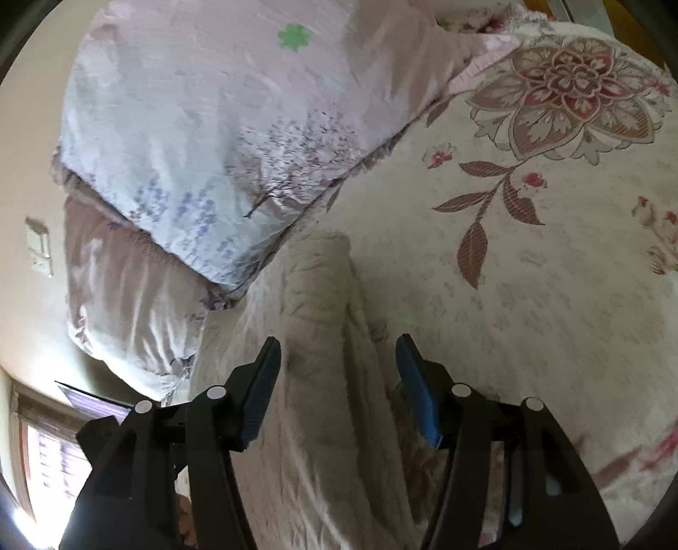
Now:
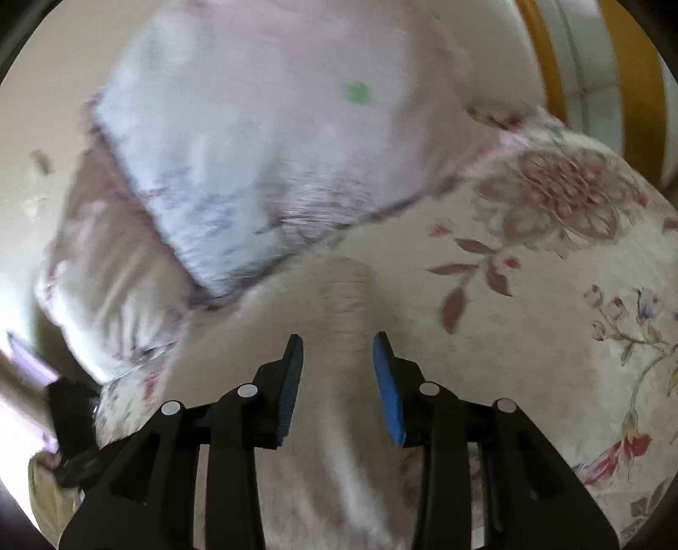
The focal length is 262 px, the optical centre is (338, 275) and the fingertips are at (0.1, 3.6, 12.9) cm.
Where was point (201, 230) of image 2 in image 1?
[191, 232]
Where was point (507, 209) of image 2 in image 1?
[513, 115]
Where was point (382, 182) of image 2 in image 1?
[357, 122]
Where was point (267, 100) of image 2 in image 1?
[203, 82]
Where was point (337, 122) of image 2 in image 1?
[283, 75]
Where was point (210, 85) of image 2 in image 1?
[145, 93]
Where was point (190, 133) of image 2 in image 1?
[144, 145]
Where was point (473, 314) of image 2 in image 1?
[498, 255]
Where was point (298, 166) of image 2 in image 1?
[258, 134]
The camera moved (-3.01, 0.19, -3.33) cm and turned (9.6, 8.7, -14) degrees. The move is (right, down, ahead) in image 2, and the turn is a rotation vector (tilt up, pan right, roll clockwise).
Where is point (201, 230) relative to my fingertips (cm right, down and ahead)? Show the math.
In image 1: (191, 232)
Lens distortion: large, but it has little effect on this depth
Without the rotation = (191, 232) rotated by (-9.6, -8.7, 14) degrees = (150, 232)
Shift in x = 150 - 201 = -51 px
Pixels from centre = 150 - 338 = -188 px
Depth = (focal length × move right - pixels from centre × move ahead) / shift = (262 × (-3.01) - (-188) × (-3.33)) / (-51) = (-788.62 - 626.04) / (-51) = -1414.66 / (-51) = 27.7 cm
Right of the camera ≈ -16.3 cm
Down from the camera ≈ -5.3 cm
Offset = (right, down, depth) - fingertips = (-16.3, -5.3, 27.7) - (0.1, 3.6, 12.9) = (-16.4, -8.9, 14.8) cm
Between the fingers? no
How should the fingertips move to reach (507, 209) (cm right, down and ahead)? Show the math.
In image 1: (513, 115)
Lens distortion: too large to triangulate
Estimated depth ≈ 19.7 cm
Right of the camera ≈ 15.5 cm
Down from the camera ≈ -6.0 cm
Offset = (right, down, depth) - fingertips = (15.5, -6.0, 19.7) - (0.1, 3.6, 12.9) = (15.4, -9.6, 6.8) cm
Between the fingers? no
